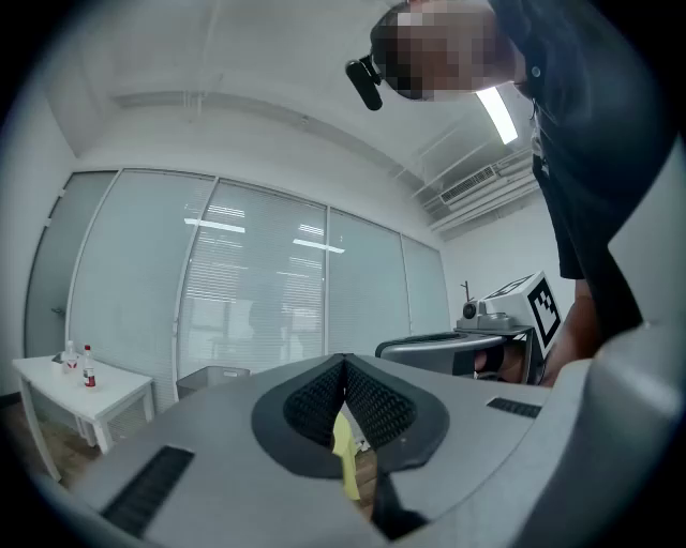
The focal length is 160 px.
far object point 406,222 vs point 358,310: Point 406,222.
far object point 199,243 vs point 382,331: Point 382,331.
far object point 281,316 vs point 472,245: Point 472,245.
